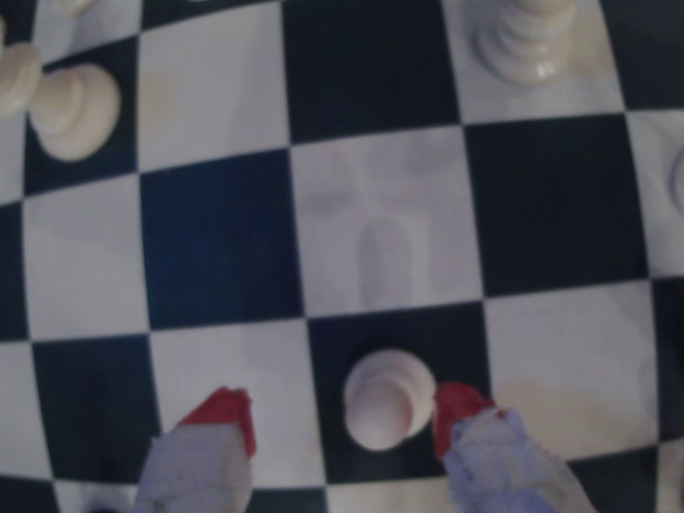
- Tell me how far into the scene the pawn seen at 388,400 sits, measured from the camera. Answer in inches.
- roughly 4.1 inches
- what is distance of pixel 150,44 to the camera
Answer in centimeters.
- roughly 14.1 centimeters
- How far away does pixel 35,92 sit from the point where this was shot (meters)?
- roughly 0.112 meters
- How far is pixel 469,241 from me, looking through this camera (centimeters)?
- roughly 12.8 centimeters
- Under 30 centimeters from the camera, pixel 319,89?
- yep
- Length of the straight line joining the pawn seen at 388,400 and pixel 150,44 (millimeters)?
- roughly 100 millimeters
